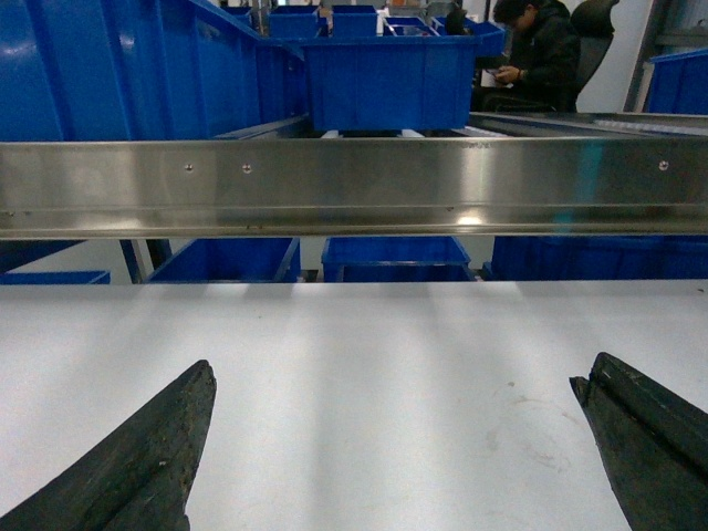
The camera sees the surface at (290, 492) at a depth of 30.7 cm.
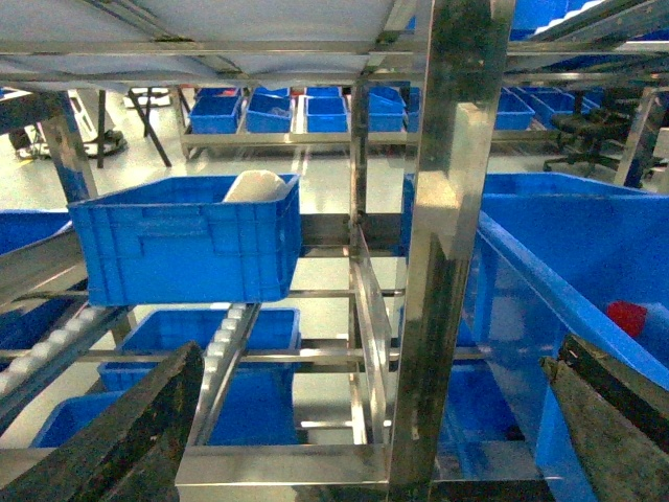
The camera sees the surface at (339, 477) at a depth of 35.8 cm.
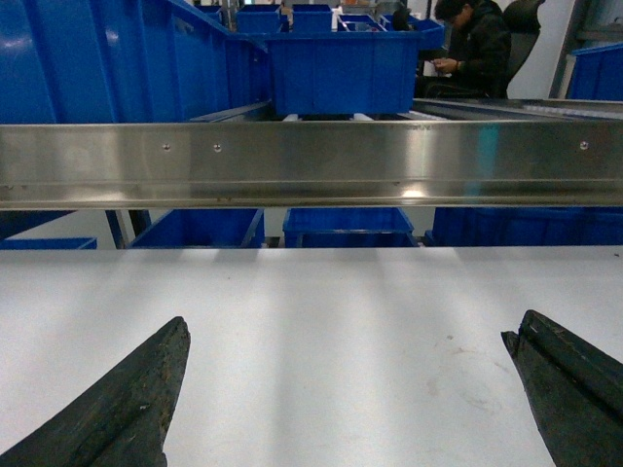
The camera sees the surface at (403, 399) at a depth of 33.6 cm.
